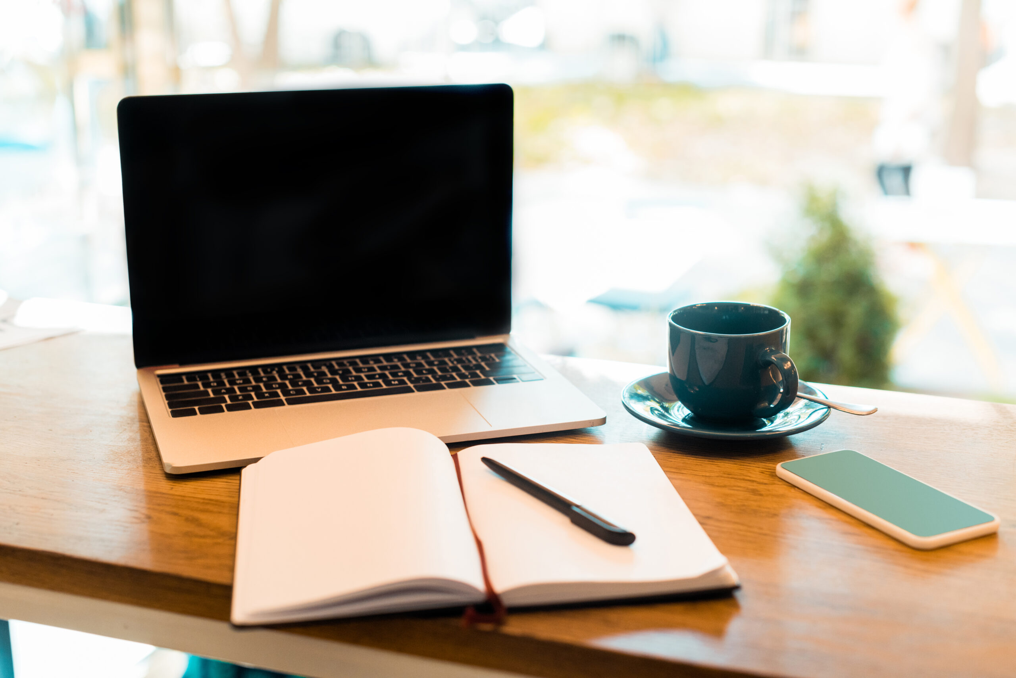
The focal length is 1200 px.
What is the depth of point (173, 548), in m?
0.632
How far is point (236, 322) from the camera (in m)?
0.888
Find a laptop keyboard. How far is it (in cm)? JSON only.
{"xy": [341, 377], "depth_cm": 85.1}
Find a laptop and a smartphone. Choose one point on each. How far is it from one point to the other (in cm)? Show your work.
Laptop: pixel (328, 271), depth ≈ 91.1 cm
Smartphone: pixel (888, 498), depth ≈ 68.3 cm
Difference across the image ≈ 38.1 cm
Depth difference = 91.1 - 68.3 = 22.8 cm
Total distance = √(difference across the image² + depth difference²) = √(38.1² + 22.8²) = 44.4 cm
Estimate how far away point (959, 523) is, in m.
0.658
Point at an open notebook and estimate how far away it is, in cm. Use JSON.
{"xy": [427, 538], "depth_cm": 59.8}
